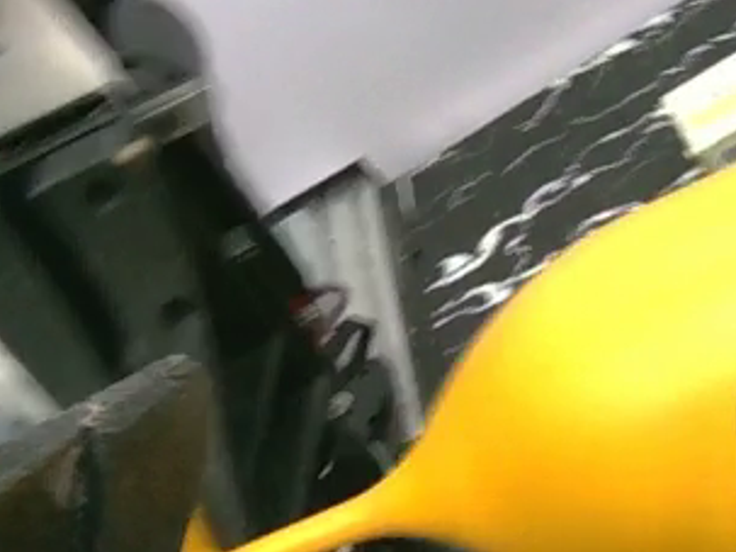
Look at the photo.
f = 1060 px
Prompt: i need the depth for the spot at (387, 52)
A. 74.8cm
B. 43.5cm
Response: A. 74.8cm

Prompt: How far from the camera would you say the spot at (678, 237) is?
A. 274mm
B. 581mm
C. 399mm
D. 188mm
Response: D. 188mm

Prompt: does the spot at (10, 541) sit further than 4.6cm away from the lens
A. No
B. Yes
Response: B. Yes

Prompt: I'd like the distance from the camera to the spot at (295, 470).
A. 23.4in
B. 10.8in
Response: B. 10.8in

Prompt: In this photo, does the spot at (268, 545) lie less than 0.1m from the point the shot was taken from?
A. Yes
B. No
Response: B. No

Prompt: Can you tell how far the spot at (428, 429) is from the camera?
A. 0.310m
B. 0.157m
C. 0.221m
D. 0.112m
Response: C. 0.221m

